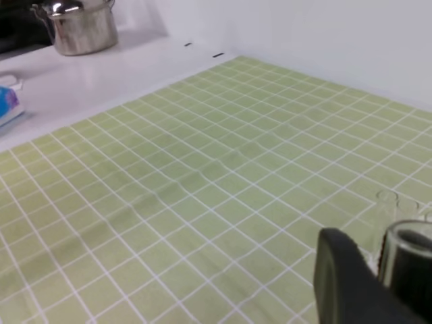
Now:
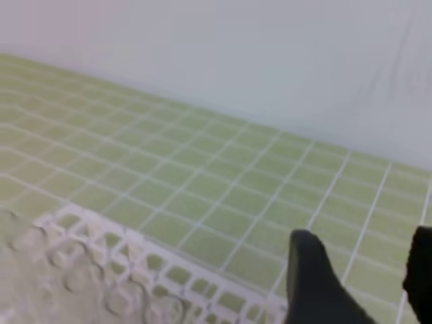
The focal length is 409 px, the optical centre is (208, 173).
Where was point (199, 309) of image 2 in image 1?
out of view
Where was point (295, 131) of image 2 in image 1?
out of view
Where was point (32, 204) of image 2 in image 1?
[349, 202]
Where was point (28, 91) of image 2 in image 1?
[308, 100]
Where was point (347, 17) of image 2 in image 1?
out of view
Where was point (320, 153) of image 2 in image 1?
out of view
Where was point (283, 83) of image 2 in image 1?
out of view
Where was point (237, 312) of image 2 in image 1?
out of view
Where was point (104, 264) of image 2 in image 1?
out of view
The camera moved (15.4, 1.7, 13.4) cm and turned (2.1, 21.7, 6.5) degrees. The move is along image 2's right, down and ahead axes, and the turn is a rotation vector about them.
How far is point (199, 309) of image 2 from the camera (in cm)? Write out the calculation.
Match in image 1: out of view, so can't triangulate
Depth ≈ 31.0 cm
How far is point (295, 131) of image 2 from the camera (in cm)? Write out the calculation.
Match in image 1: out of view, so can't triangulate
Depth ≈ 54.2 cm
